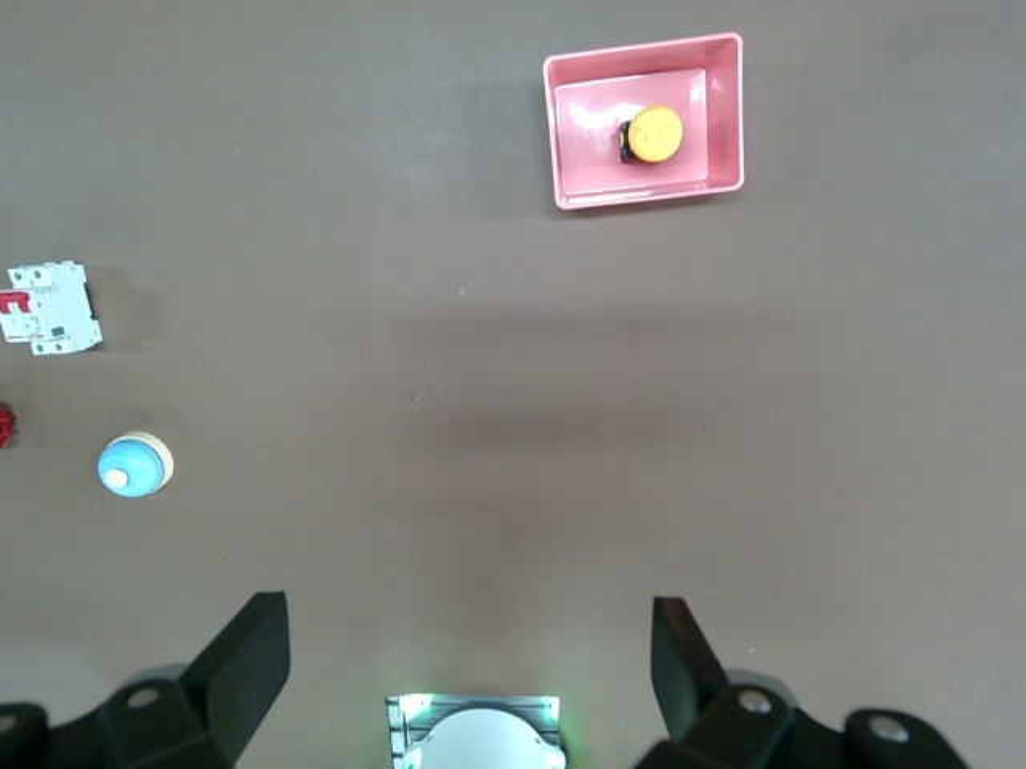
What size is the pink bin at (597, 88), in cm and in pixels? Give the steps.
Physical size: about 15.0 cm
Edge pixels: (551, 132), (740, 111)
Size in the image = sqrt((740 - 551)^2 + (132 - 111)^2) = 190 px
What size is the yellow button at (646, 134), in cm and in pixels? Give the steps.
Physical size: about 4.2 cm
Edge pixels: (627, 134), (682, 134)
Size in the image = 682 - 627 = 55 px
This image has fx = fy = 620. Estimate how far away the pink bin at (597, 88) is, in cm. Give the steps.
Distance from the camera = focal length * physical size / size in the image = 620 * 15.0 / 190 = 48.9 cm
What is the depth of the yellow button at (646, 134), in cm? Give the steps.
Distance from the camera = focal length * physical size / size in the image = 620 * 4.2 / 55 = 47.3 cm
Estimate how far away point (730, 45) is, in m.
0.455
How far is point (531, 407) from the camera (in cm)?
59.8
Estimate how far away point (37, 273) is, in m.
0.530
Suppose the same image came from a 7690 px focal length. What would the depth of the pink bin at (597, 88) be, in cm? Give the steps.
Distance from the camera = focal length * physical size / size in the image = 7690 * 15.0 / 190 = 607.1 cm
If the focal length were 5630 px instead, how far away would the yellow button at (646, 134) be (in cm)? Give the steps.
Distance from the camera = focal length * physical size / size in the image = 5630 * 4.2 / 55 = 429.9 cm
